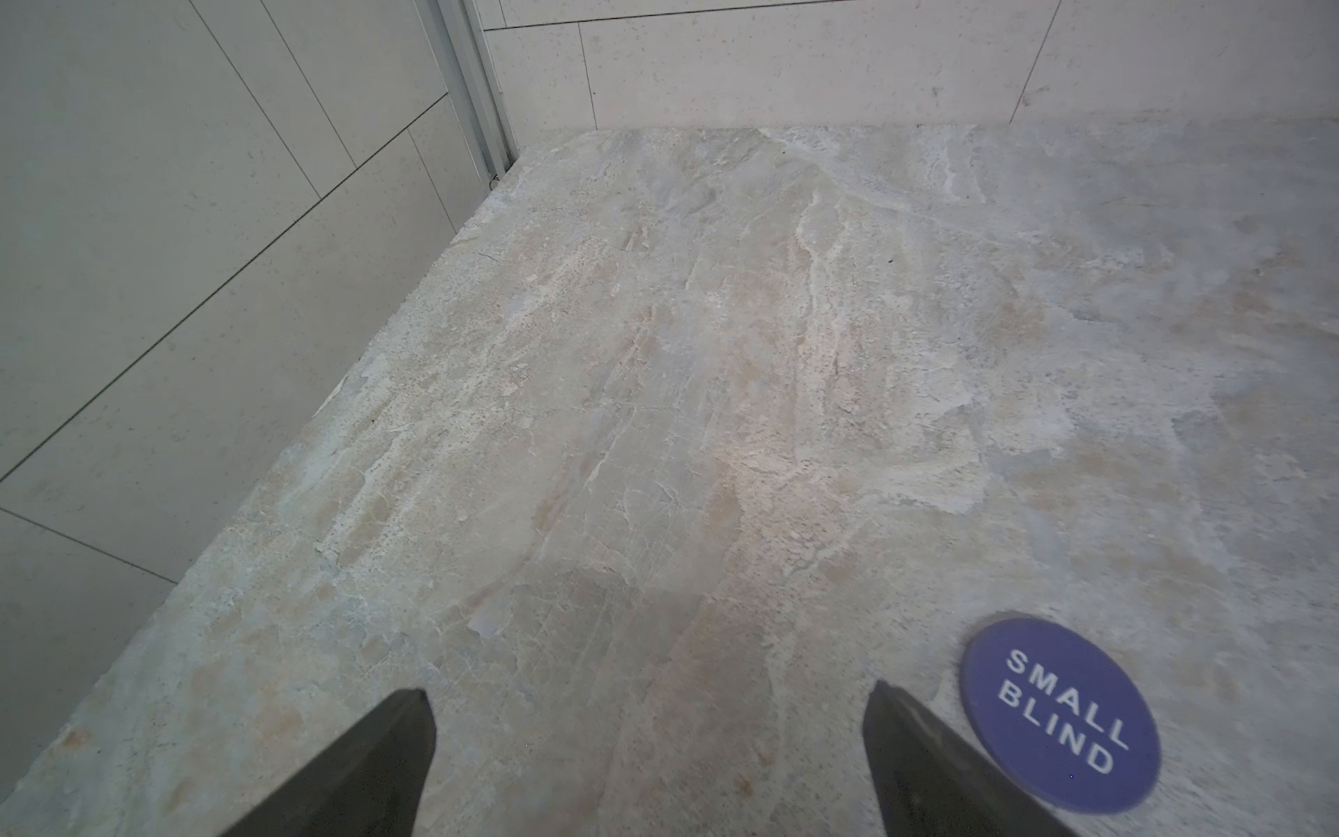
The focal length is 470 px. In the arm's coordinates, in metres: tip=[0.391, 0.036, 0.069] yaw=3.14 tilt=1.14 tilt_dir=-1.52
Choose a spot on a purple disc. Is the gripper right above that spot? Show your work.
Purple disc: pixel (1061, 713)
Spot straight below the gripper: (677, 745)
Error right in the picture: about 0.110 m
Error up in the picture: about 0.005 m
Picture right, in the arm's axes = (cos(yaw), sin(yaw)) = (cos(3.14), sin(3.14)) = (-1.000, 0.002)
Picture up, in the arm's axes = (-sin(yaw), cos(yaw)) = (-0.002, -1.000)
Move = error right * picture right + error up * picture up = 0.110 * (-1.000, 0.002) + 0.005 * (-0.002, -1.000) = (-0.110, -0.005) m
Goal = tip + move = (0.391, 0.036) + (-0.110, -0.005) = (0.281, 0.031) m
Length of the move = sqrt((-0.110)^2 + (-0.005)^2) = 0.110 m
Lined up (within 0.02 m)? 0.110 >= 0.02, so no
